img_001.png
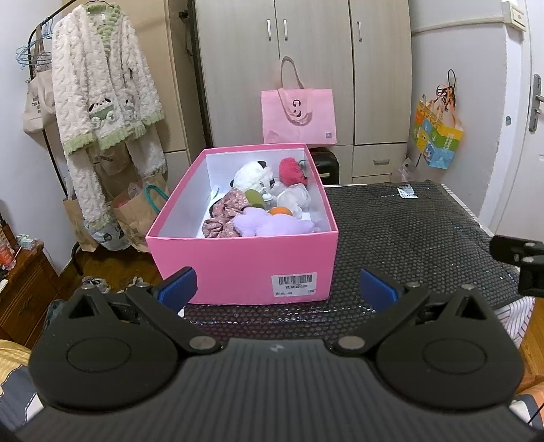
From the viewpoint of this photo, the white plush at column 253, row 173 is 0.453 metres away.
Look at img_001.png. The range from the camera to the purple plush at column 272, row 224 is 0.349 metres.
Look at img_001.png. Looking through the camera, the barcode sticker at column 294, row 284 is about 0.278 metres away.
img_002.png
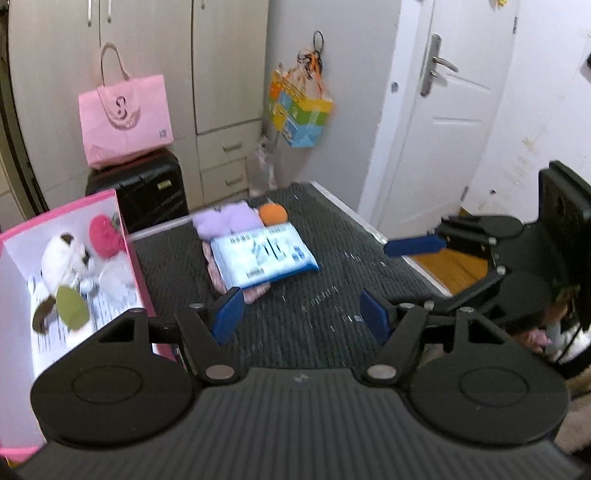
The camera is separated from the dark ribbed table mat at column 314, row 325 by 0.313 metres.
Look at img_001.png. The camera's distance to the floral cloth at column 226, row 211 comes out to 0.387 metres.
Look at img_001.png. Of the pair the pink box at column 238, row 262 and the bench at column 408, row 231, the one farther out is the bench.
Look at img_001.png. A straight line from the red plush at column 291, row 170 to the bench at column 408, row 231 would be 0.240 metres long.
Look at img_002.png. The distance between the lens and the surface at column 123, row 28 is 0.595 metres.
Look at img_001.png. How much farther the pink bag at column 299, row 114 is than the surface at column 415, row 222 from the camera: 0.606 metres.
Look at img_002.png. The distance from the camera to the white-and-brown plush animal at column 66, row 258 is 0.246 metres.
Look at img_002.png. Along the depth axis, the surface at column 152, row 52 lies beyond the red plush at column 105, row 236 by 0.443 metres.
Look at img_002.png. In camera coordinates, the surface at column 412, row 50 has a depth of 0.633 metres.
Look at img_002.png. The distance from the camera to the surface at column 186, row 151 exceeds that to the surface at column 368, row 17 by 0.455 metres.
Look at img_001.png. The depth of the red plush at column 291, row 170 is 0.463 metres.
